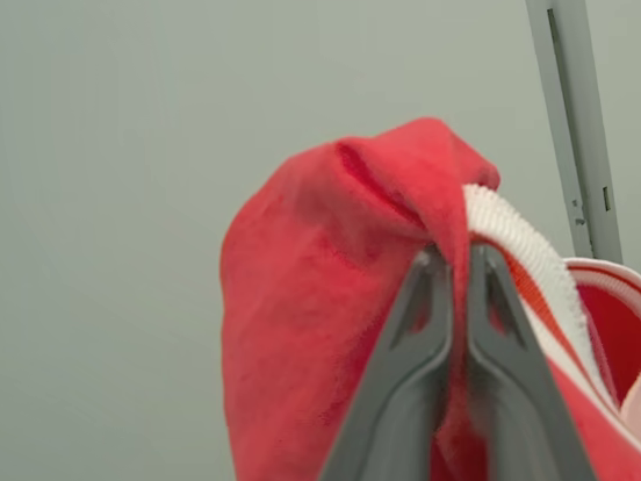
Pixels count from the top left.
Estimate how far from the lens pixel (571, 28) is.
Around 0.620 meters.
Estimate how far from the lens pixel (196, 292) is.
Around 0.582 meters.
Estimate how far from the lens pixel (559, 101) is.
Around 0.653 meters.
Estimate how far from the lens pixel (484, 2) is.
Around 0.588 meters.
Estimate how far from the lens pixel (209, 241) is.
Around 0.571 meters.
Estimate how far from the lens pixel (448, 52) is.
Around 0.592 meters.
